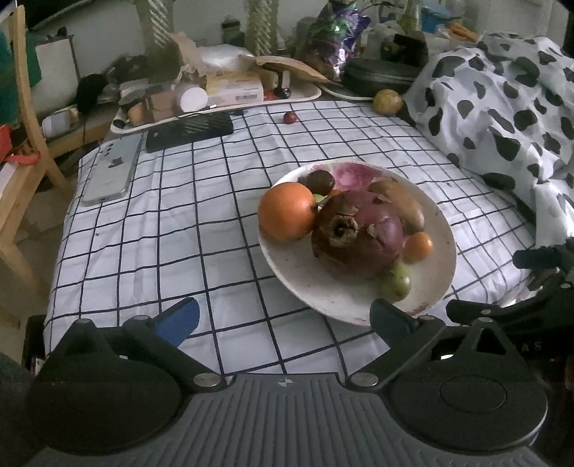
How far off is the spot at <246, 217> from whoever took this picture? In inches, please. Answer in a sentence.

It's about 11.3 inches away.

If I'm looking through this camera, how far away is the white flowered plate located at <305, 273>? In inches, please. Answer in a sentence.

The white flowered plate located at <305, 273> sits about 9.3 inches away.

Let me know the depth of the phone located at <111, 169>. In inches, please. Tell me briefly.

13.1 inches, roughly.

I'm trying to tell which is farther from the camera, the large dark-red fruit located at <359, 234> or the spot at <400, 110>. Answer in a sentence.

The spot at <400, 110> lies farther out.

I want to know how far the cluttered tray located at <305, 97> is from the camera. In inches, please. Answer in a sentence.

It's roughly 19.0 inches from the lens.

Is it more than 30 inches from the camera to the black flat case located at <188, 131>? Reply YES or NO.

NO.

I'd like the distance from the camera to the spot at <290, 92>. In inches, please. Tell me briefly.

Close to 18.8 inches.

